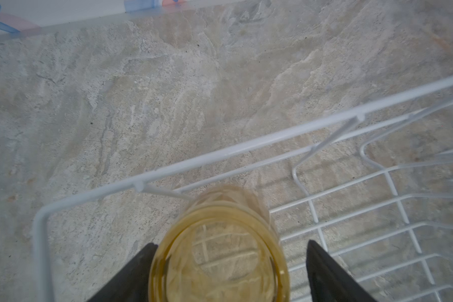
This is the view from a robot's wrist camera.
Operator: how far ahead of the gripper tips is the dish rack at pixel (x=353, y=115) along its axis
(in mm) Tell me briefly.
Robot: The approach-axis offset between the TCP and the dish rack at pixel (x=353, y=115) is 20mm.
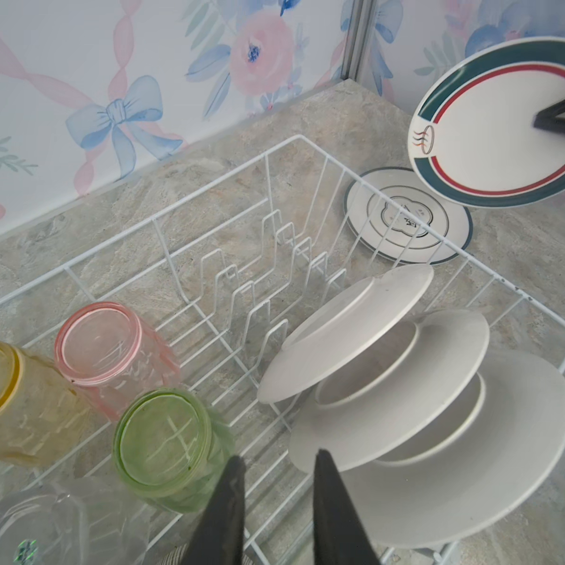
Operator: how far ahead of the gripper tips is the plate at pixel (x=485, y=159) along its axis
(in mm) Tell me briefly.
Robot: The approach-axis offset between the TCP and the plate at pixel (x=485, y=159) is 310mm.
